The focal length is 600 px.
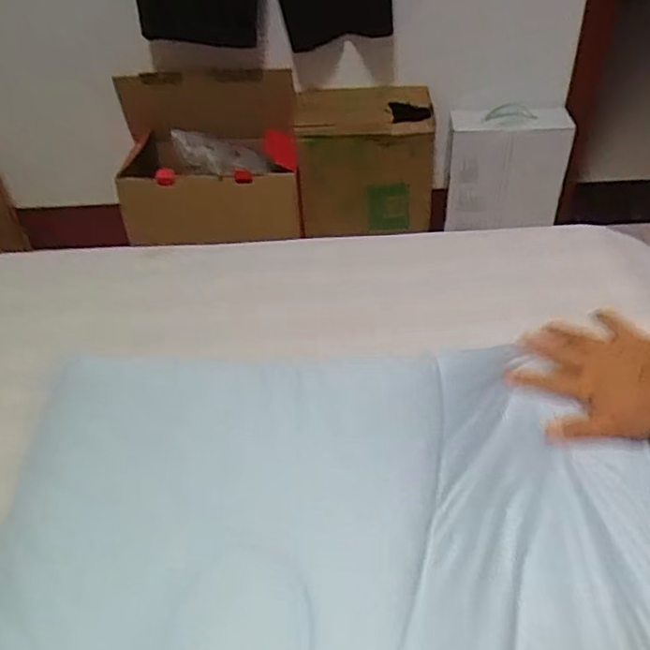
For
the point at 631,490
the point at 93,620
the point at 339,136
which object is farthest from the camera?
the point at 339,136

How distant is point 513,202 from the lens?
65.29 inches

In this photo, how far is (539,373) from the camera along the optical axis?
0.573 meters

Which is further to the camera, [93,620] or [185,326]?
[185,326]

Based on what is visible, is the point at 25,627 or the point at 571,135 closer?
the point at 25,627

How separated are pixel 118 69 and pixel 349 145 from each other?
68.2 centimetres

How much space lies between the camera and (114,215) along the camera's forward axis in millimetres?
1835

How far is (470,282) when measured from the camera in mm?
738

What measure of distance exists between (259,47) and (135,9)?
0.947 feet

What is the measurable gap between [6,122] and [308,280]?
1.394m

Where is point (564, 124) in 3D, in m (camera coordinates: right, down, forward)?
(0.591, -0.496, 1.485)

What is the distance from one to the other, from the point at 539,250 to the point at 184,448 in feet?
1.712

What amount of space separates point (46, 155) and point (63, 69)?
30.5 centimetres

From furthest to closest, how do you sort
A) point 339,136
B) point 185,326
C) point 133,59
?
point 133,59
point 339,136
point 185,326

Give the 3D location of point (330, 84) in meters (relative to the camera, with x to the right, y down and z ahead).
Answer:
(0.014, -0.639, 1.600)

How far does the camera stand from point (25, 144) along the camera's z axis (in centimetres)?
175.9

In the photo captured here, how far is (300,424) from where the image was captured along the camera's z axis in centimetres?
50.4

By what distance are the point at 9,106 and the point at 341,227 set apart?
969 millimetres

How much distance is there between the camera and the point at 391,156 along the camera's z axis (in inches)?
55.88

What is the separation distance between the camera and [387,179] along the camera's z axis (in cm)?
145.5

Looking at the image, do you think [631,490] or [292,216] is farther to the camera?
[292,216]

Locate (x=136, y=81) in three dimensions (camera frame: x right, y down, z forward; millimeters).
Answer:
(-471, -609, 1500)

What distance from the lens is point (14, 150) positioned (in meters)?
1.766
